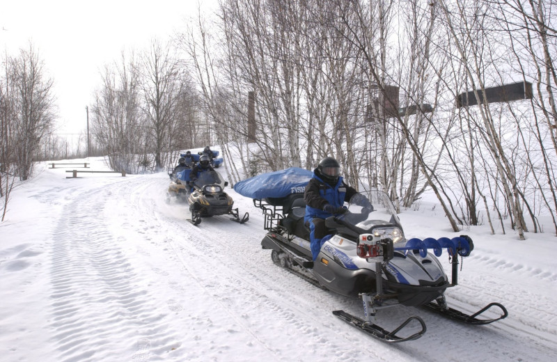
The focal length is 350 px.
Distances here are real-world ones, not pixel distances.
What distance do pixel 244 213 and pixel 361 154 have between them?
4065 millimetres

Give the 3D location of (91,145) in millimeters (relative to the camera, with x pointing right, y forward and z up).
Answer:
(-31444, 58219, 6031)

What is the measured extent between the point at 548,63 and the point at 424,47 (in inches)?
141

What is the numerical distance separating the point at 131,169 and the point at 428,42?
2728 centimetres

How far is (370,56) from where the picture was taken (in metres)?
7.86

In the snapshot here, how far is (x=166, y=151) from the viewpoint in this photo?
30.6 metres

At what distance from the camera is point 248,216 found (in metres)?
8.66

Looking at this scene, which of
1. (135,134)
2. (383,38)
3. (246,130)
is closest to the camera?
(383,38)

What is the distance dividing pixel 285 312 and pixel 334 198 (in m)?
1.63

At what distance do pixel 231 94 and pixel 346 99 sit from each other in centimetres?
559

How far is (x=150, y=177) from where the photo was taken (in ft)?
70.0

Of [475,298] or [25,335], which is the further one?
[475,298]

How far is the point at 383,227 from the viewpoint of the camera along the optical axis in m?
3.54

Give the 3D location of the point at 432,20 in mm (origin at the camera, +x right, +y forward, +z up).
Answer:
(3476, 7801, 3617)

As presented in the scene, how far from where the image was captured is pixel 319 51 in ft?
29.0

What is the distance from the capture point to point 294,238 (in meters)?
5.00

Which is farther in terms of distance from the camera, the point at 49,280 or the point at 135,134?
the point at 135,134

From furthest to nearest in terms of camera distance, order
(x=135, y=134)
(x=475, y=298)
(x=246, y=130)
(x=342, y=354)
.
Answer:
1. (x=135, y=134)
2. (x=246, y=130)
3. (x=475, y=298)
4. (x=342, y=354)

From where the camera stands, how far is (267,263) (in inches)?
209

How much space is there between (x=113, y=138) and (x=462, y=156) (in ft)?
100

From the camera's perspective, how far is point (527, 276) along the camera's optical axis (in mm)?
4660

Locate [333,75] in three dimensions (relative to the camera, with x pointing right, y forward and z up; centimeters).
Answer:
(144, 909, 277)

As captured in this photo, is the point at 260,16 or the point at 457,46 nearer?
the point at 457,46
